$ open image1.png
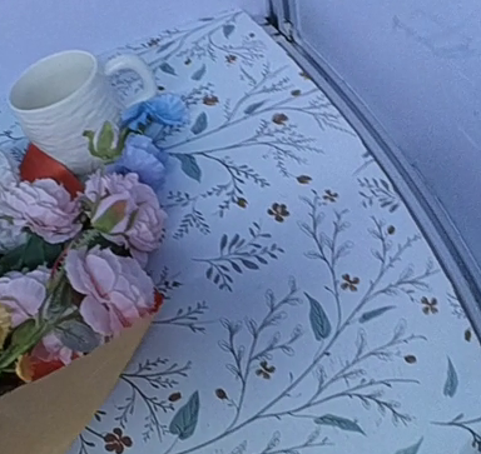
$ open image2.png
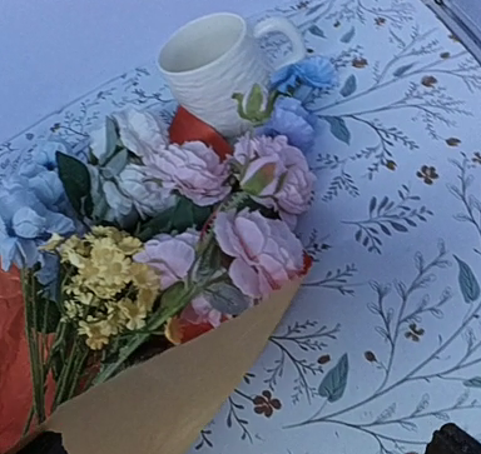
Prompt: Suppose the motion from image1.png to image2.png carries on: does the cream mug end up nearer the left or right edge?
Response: right

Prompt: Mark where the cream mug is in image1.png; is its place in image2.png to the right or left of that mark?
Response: right

